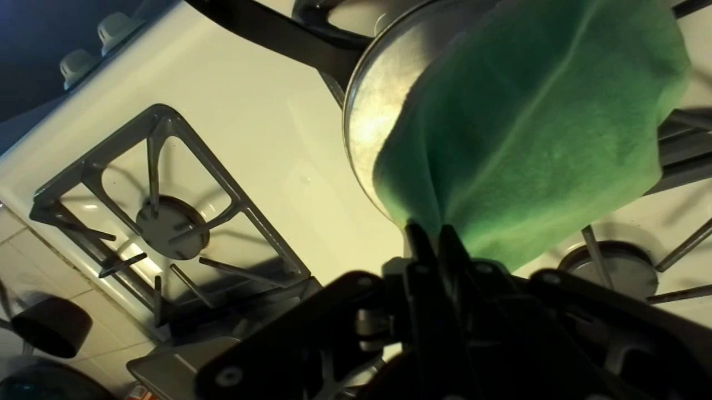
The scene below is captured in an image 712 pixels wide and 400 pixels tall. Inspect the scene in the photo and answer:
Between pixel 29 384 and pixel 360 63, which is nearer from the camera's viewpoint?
pixel 360 63

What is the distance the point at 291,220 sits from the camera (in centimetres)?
42.9

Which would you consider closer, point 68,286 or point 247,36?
point 247,36

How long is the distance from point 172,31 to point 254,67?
69mm

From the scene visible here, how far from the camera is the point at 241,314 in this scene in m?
0.489

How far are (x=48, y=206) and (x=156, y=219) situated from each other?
0.137 metres

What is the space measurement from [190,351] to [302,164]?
10.40 inches

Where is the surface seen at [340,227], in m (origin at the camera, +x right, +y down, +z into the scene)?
(-0.019, 0.026, 0.419)

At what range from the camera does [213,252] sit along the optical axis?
48.5 cm

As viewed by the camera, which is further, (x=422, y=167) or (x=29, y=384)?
(x=29, y=384)

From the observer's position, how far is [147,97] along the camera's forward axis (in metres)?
0.370

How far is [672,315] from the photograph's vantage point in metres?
0.104

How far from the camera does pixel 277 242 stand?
44.5cm

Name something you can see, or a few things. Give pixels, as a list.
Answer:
- green cloth [534, 150]

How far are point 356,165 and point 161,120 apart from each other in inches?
8.78

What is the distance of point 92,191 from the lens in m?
0.438

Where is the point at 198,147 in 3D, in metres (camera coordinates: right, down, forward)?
(-0.153, -0.053, 0.390)

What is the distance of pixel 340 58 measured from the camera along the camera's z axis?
0.236 m
